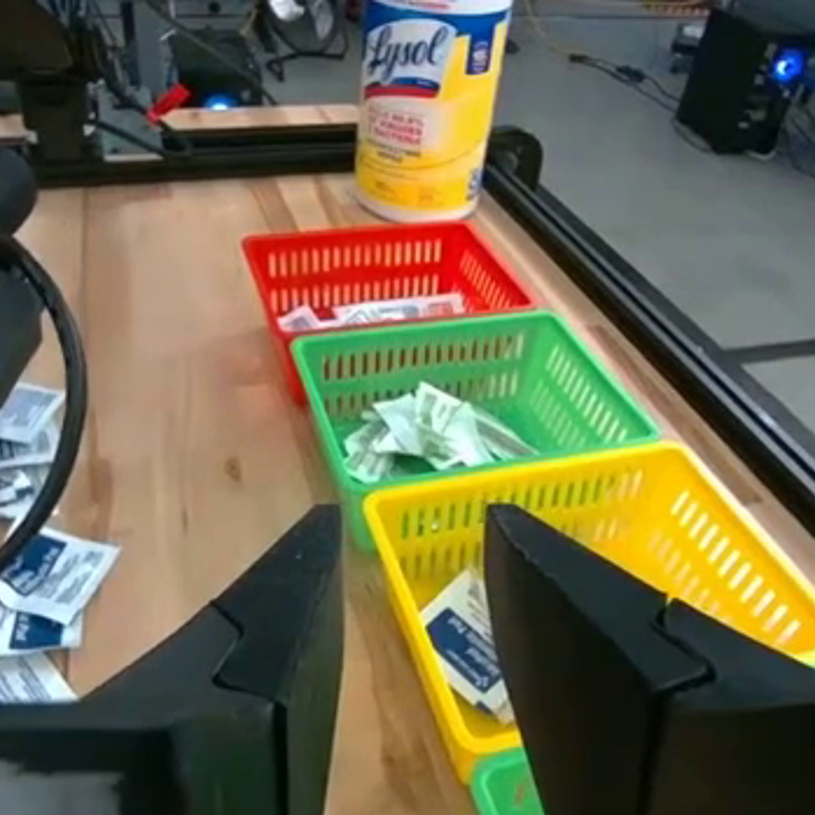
<question>If the gripper moved left, as seen from its wrist camera, would that carry it toward the white packet at 47,584?</question>
<answer>yes</answer>
<question>With respect to the white packet at 47,584, does a rightward slide of the gripper in the camera image move it away from it or toward it?</question>
<answer>away from it</answer>
